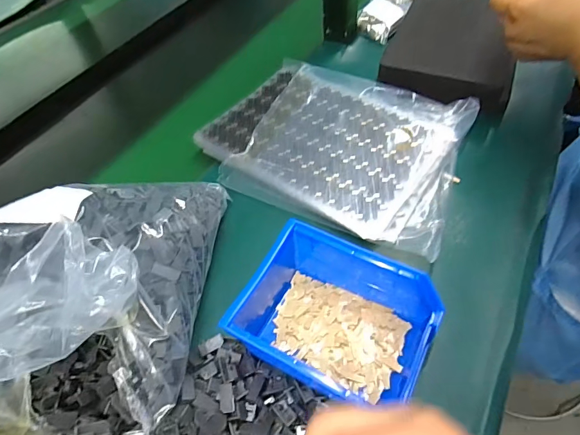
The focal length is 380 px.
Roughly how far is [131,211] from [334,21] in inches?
17.36

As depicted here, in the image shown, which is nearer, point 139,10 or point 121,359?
point 121,359

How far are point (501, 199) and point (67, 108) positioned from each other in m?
0.611

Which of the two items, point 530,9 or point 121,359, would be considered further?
point 530,9

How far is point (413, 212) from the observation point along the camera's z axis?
0.404 meters

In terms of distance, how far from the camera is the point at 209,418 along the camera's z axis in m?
0.276

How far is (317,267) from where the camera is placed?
0.356 metres

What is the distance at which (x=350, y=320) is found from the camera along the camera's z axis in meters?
0.328

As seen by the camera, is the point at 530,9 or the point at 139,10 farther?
the point at 139,10

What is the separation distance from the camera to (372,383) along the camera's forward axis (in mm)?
302

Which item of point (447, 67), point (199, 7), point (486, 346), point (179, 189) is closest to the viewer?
point (486, 346)

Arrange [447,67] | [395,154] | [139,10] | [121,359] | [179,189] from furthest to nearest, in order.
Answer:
[139,10], [447,67], [395,154], [179,189], [121,359]

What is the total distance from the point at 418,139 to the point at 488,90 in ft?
0.386

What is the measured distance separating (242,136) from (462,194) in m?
0.263

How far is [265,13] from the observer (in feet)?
2.514

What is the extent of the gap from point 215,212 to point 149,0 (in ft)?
2.622

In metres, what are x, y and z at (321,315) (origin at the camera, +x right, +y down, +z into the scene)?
(0.027, 0.086, 0.336)

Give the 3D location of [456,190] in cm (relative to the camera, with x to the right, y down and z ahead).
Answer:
(18.4, -2.9, 42.2)

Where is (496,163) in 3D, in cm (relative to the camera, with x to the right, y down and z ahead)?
(24.5, -6.4, 45.4)

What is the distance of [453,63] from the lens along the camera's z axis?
504mm

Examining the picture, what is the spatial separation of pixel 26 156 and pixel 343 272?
475 millimetres

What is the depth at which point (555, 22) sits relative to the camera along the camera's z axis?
1.204 feet

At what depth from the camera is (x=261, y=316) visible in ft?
1.111
